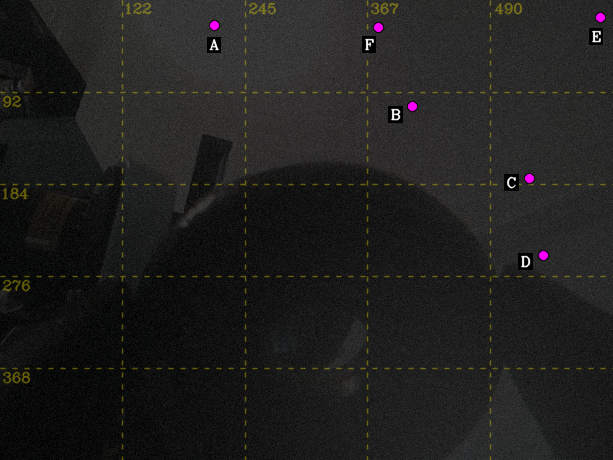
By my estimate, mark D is 0.327 m from the camera.
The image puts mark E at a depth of 0.337 m.
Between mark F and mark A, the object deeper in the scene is mark A.
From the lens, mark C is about 0.345 m away.
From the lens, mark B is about 0.425 m away.
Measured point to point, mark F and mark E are 0.197 m apart.
